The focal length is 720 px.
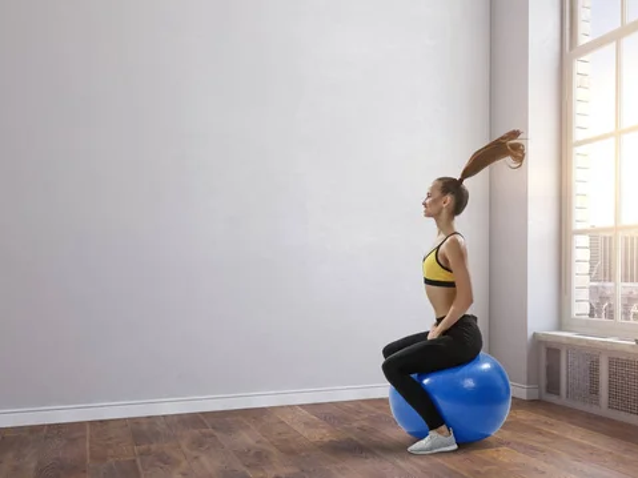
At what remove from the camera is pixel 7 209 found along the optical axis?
3.81m

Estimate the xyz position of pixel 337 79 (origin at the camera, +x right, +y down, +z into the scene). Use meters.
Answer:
(0.12, -1.01, 4.51)

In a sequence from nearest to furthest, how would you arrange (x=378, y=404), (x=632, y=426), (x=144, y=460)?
(x=144, y=460) < (x=632, y=426) < (x=378, y=404)

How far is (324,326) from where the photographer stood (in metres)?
4.43

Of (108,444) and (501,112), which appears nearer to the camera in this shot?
(108,444)

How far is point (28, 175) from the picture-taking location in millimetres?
3851

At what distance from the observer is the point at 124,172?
4025mm

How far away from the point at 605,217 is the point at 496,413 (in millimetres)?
1655

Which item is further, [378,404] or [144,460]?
[378,404]

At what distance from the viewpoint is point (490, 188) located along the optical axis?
4.86 meters

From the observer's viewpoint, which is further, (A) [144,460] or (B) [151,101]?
(B) [151,101]

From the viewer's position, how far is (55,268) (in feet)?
12.7

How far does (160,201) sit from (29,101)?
85 cm

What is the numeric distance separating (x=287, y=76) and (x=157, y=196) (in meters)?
1.08

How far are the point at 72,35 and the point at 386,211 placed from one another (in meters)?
2.11

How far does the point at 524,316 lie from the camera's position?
446cm

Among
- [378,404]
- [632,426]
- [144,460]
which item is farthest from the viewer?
[378,404]

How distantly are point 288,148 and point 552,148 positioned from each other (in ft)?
5.51

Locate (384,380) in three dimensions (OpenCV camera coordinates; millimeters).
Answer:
(418, 903, 4569)

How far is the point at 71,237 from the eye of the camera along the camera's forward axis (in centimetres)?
391

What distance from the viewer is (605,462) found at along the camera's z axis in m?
2.96

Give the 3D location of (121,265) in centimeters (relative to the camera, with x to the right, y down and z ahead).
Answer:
(-109, 15, 400)

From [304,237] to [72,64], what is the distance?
5.35 feet
